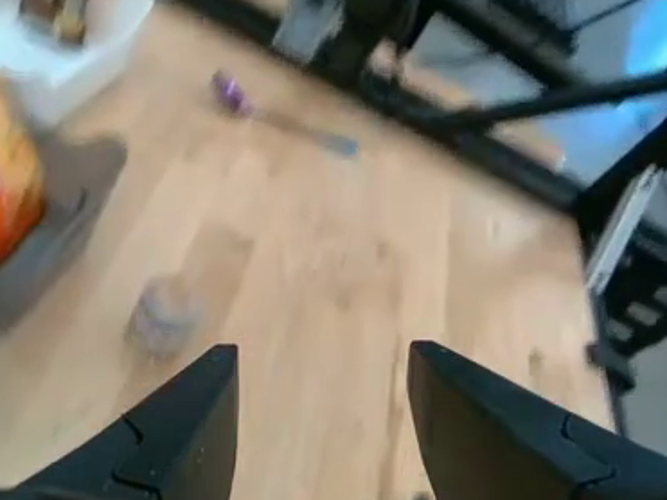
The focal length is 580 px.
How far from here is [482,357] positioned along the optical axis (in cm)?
53.7

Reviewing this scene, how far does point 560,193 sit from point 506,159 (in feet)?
0.267

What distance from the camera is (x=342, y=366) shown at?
17.78 inches

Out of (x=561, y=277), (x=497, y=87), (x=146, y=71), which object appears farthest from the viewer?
(x=497, y=87)

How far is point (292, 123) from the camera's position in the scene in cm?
61.7

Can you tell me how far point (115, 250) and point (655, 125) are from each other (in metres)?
0.599

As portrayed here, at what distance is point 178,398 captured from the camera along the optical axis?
7.8cm

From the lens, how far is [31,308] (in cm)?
35.0

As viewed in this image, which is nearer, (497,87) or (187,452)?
(187,452)

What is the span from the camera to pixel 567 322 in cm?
63.3

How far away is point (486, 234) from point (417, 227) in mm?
96

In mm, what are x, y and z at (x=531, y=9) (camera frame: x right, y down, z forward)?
(297, -365, 928)

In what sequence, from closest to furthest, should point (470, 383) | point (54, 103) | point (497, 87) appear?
point (470, 383)
point (54, 103)
point (497, 87)

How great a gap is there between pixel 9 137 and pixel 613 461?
37.5 cm

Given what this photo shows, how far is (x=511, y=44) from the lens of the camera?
925 millimetres

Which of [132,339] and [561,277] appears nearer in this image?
[132,339]

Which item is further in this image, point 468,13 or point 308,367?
point 468,13

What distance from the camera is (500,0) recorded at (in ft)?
3.089

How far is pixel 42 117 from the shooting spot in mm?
417

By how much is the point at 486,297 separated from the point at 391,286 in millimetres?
114

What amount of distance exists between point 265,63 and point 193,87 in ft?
0.385

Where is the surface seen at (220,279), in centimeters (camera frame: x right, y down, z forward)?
(-8.8, 2.3, 44.4)

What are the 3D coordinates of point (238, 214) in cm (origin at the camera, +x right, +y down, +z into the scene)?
(-8.3, -3.0, 49.6)
